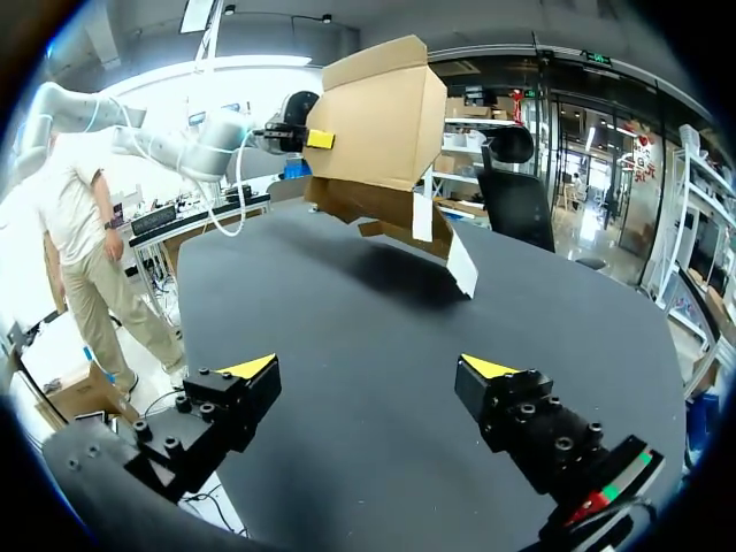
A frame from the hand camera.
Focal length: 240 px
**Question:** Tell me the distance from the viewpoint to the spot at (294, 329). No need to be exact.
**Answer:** Approximately 27 cm

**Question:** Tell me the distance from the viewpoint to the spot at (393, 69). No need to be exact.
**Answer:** Approximately 19 cm

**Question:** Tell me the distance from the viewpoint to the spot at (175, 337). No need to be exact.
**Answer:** Approximately 122 cm

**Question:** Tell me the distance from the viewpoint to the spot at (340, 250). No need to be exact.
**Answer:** Approximately 48 cm

